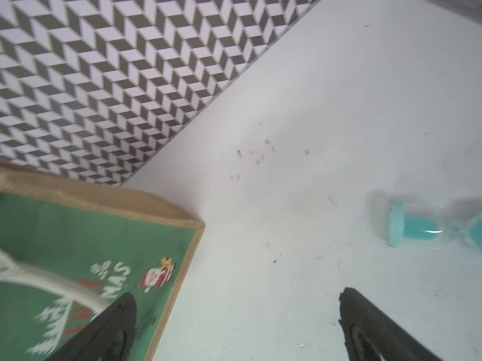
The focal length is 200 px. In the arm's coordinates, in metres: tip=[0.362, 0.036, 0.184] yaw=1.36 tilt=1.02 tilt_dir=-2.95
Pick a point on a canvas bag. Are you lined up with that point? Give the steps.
Canvas bag: at (111, 238)
Going straight down, the gripper lands at: (310, 295)
Gap right in the picture ≈ -0.192 m
Gap up in the picture ≈ 0.055 m
Picture right, in the arm's axes = (cos(yaw), sin(yaw)) = (cos(1.36), sin(1.36)) = (0.209, 0.978)
Picture up, in the arm's axes = (-sin(yaw), cos(yaw)) = (-0.978, 0.209)
Move = gap right · picture right + gap up · picture up = -0.192 · (0.209, 0.978) + 0.055 · (-0.978, 0.209) = (-0.094, -0.176) m
New position = tip + move = (0.362, 0.036) + (-0.094, -0.176) = (0.268, -0.140) m
Distance to move = √((-0.094)² + (-0.176)²) = 0.200 m
Lined up (within 0.02 m)? 0.200 ≥ 0.02, so no
